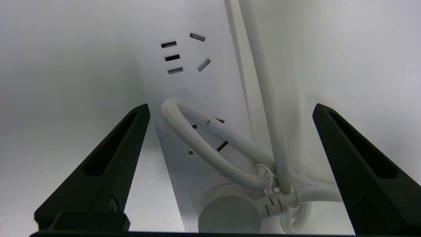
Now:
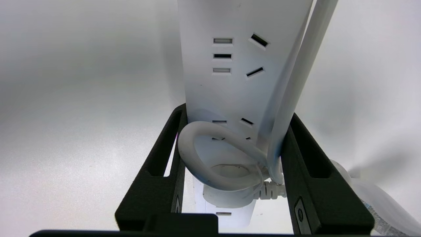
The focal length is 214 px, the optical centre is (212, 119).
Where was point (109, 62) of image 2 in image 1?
[72, 70]
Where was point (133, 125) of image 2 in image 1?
hidden
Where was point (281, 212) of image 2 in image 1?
out of view
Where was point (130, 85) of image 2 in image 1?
[102, 104]
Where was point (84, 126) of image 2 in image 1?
[34, 163]
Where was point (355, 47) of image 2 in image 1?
out of view
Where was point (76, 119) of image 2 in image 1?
[22, 153]
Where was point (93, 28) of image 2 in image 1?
[50, 23]
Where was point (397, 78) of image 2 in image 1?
out of view
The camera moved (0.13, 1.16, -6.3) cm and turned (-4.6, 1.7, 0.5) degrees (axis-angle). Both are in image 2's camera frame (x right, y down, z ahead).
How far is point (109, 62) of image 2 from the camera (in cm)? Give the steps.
In image 1: (72, 70)
Lens distortion: small
Corrected for the turn = (72, 70) rotated by (4.6, -1.7, -0.5) degrees = (59, 52)
Parallax in x = 59 - 109 = -50 px
Pixels from centre = 59 - 212 = -153 px
Depth = (focal length · move right - pixels from centre · move ahead) / parallax = (214 · 0.13 - (-153) · (-6.3)) / (-50) = (27.82 - 963.9) / (-50) = -936.08 / (-50) = 18.7 cm
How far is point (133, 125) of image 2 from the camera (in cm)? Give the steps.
In image 1: hidden, so can't triangulate
Depth ≈ 20.1 cm
